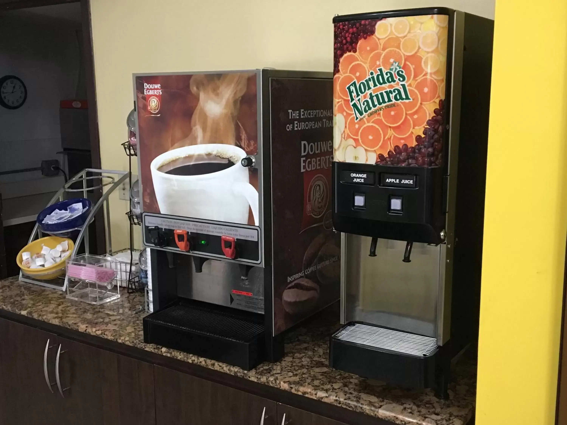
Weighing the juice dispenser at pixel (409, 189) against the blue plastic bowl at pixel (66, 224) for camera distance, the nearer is the juice dispenser.
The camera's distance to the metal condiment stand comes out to 2.63 m.
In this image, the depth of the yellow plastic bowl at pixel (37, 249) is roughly 2.72 m.
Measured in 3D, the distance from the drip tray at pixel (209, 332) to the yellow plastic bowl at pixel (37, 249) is 0.87 m.
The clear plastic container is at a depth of 2.47 m.
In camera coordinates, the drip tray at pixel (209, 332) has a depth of 2.10 m.
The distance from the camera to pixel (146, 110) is 2.13 m.
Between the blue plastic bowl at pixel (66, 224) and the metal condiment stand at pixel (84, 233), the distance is 0.06 m.
